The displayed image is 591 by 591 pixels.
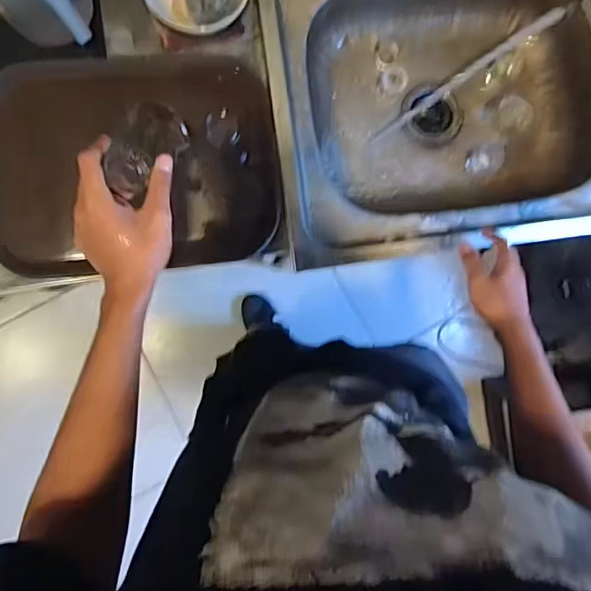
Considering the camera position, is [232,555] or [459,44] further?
[459,44]

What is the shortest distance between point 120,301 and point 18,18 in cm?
42.8

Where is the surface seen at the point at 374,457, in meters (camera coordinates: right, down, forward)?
(0.045, 0.090, 0.301)

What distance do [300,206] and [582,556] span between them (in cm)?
57.3

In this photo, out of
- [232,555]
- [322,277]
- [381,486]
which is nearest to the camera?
[232,555]

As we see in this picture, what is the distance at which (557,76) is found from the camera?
852 millimetres

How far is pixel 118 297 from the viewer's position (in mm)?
484

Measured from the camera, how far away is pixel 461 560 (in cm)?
22.8

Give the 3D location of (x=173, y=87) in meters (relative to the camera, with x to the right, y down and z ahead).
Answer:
(-0.182, -0.311, 0.745)

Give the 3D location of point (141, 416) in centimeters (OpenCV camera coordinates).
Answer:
(-42.6, 32.7, 147.5)

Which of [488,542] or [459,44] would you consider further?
[459,44]

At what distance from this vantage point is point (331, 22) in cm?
83.2

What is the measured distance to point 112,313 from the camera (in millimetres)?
483

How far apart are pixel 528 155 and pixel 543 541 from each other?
834 millimetres

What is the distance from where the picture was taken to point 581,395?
1365 mm

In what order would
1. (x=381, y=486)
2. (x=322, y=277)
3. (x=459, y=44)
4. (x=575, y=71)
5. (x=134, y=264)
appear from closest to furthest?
(x=381, y=486) → (x=134, y=264) → (x=575, y=71) → (x=459, y=44) → (x=322, y=277)

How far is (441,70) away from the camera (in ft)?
3.12

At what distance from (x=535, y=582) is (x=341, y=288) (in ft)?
4.34

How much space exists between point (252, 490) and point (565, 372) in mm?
1320

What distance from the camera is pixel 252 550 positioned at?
23.4cm

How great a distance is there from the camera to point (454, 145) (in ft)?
2.93

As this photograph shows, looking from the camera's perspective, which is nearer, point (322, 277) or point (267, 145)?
point (267, 145)

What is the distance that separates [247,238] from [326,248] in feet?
0.39
